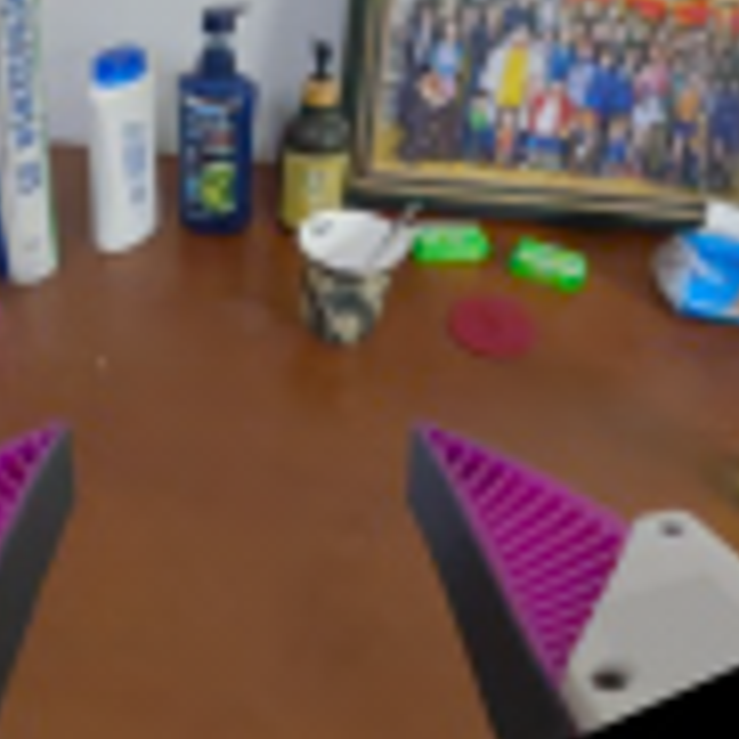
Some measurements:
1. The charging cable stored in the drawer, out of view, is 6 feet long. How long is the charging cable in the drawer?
6 feet
2. From this vantage point, how far off is the dark bottle at (x=215, y=117)? Round it.
Approximately 64 cm.
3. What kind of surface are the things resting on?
They are resting on a smooth brown tabletop.
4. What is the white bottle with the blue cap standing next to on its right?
It is next to a dark blue pump bottle.
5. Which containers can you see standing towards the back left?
Bottles, two with pumps, and a cup
6. Given 30 cm, is the spot at (x=4, y=101) nearer the camera than that? Yes or no?
No
